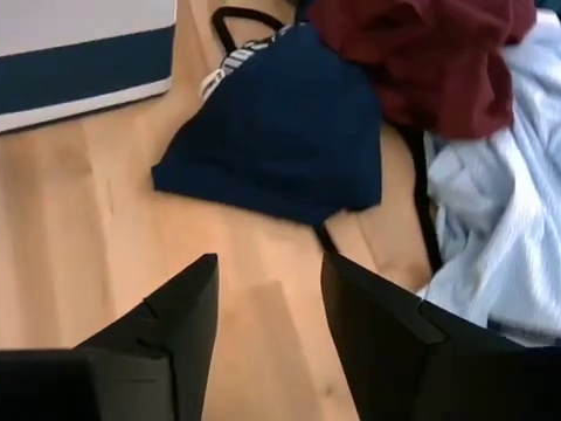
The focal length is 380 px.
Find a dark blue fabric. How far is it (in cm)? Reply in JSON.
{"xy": [274, 151], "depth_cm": 32.7}
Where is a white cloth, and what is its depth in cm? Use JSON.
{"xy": [523, 185], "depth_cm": 30.7}
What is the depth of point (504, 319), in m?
0.303
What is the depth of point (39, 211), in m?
0.321
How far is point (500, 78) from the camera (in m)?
0.325
